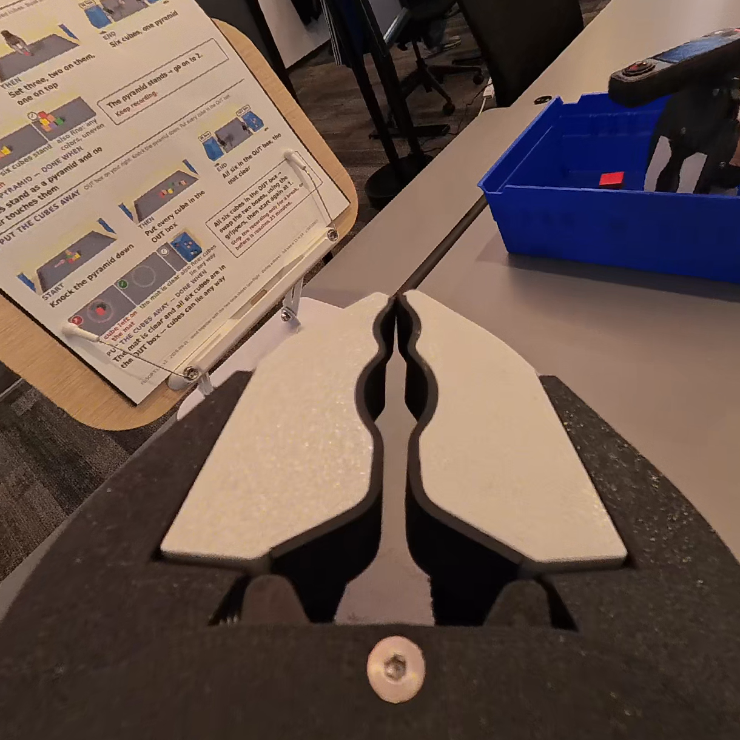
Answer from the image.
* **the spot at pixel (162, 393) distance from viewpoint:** 0.415 m.
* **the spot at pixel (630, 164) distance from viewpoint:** 0.582 m.
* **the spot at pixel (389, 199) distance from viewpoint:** 2.190 m.
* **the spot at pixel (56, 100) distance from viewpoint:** 0.372 m.
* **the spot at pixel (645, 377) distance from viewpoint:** 0.405 m.
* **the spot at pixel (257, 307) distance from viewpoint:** 0.441 m.
